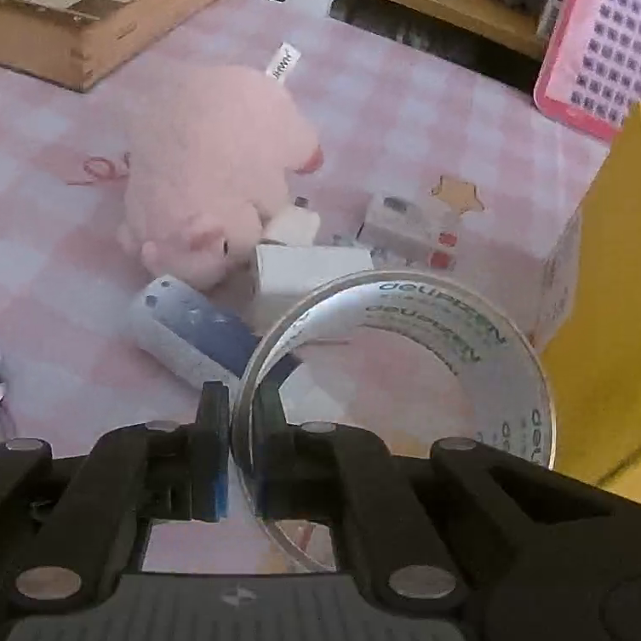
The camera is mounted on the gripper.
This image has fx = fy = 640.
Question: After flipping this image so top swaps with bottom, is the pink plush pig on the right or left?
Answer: left

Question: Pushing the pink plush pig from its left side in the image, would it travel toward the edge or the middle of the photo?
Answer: the middle

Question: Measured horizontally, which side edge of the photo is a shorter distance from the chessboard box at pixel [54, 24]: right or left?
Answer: left

